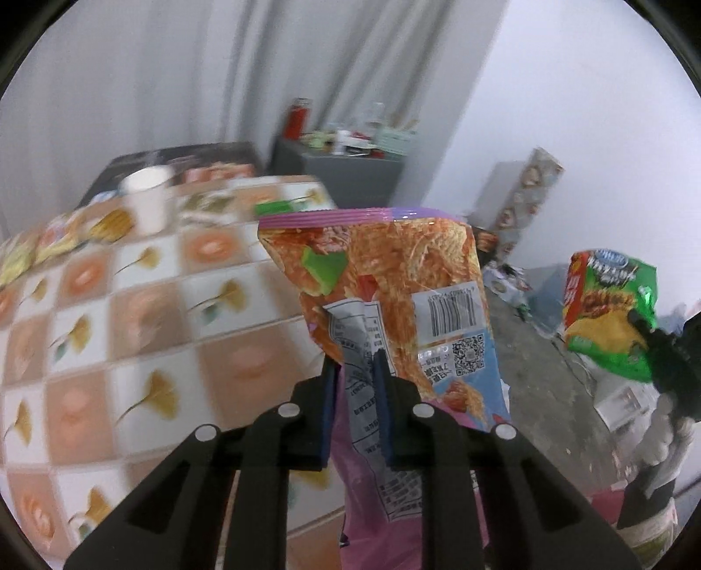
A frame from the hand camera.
depth check: the point at column 266, row 145 beyond the point at column 159, row 327? Answer yes or no.
Answer:
Yes.
Quick one: depth of the point at column 404, row 116 (centimeters)? Answer in a sentence.
Answer:
The depth of the point at column 404, row 116 is 120.5 centimeters.
How far away does the point at column 540, row 412 sit from the point where this was shot (centimeters)? Answer in a sentence.
Answer:
The point at column 540, row 412 sits 86.7 centimeters from the camera.
Estimate the camera's range to the point at column 366, row 71. I need it in centimeters. Answer in a sentence.
Answer:
The distance between the camera and the point at column 366, row 71 comes out to 96.8 centimeters.
Work out how far the point at column 519, row 312 is from the camera's viewpoint. I need it in centimeters. Answer in a sentence.
Answer:
The point at column 519, row 312 sits 129.4 centimeters from the camera.
Judging from the image, how far is the point at column 519, row 312 from the point at column 159, row 327 (centimeters)? Answer in a sentence.
Answer:
The Euclidean distance from the point at column 519, row 312 to the point at column 159, row 327 measures 156.2 centimeters.
